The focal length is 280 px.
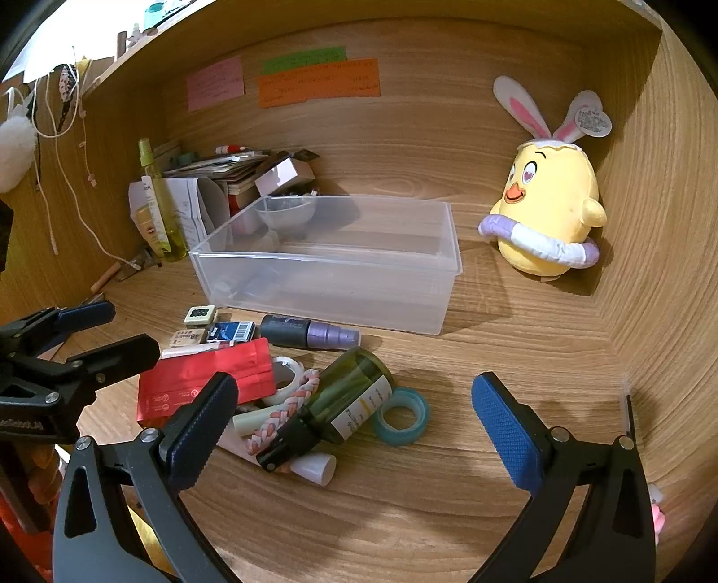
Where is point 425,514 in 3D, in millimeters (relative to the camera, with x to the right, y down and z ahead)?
(44, 132, 127)

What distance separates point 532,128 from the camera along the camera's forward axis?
0.263m

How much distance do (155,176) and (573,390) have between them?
58.5 centimetres

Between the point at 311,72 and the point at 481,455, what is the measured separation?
0.516 m

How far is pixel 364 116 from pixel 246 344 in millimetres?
363

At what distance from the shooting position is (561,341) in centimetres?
22.1

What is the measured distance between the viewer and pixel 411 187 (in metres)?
0.412

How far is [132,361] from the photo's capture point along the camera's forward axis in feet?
0.331

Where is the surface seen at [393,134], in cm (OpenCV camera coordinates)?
(6.1, -24.9, 36.6)

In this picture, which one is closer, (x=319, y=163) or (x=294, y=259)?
(x=294, y=259)

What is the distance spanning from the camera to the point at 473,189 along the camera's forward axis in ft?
1.255

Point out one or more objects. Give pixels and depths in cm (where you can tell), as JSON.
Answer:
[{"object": "green bottle", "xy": [351, 398], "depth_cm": 14.6}, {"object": "red pouch", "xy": [202, 380]}, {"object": "white tape roll", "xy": [286, 374], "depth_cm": 20.1}, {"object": "blue tape ring", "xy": [401, 417]}, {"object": "empty clear plastic bin", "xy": [332, 264]}, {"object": "braided pink band", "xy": [282, 413]}]

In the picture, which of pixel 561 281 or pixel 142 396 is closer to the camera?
pixel 142 396

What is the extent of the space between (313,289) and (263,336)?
61 millimetres

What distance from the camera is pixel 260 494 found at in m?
0.140

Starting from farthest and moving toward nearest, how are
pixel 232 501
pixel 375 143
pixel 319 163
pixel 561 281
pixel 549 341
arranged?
pixel 319 163 → pixel 375 143 → pixel 561 281 → pixel 549 341 → pixel 232 501

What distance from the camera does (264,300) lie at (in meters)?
0.270

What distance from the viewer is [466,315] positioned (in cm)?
26.4
